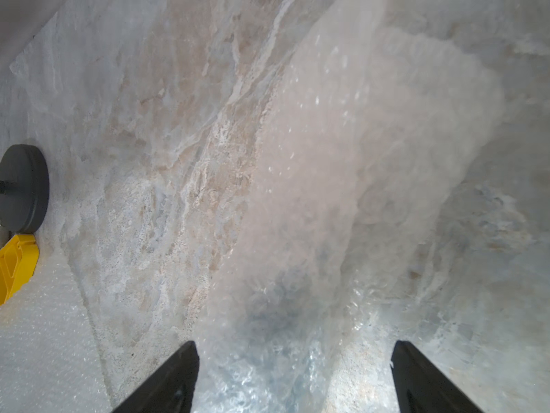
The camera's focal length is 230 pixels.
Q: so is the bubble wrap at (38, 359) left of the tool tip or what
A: Yes
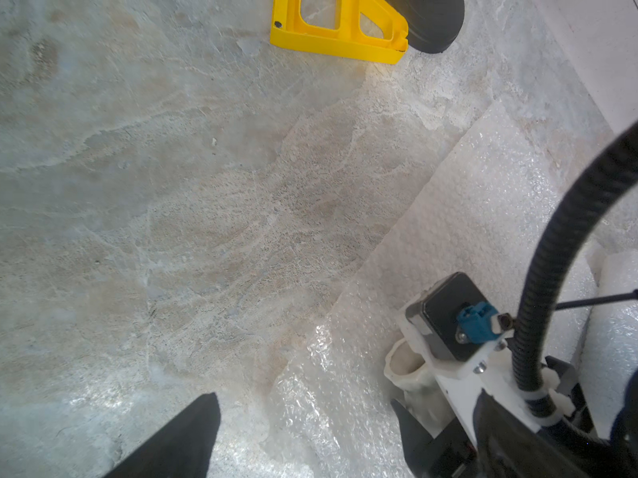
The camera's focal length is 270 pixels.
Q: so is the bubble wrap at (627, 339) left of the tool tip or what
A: No
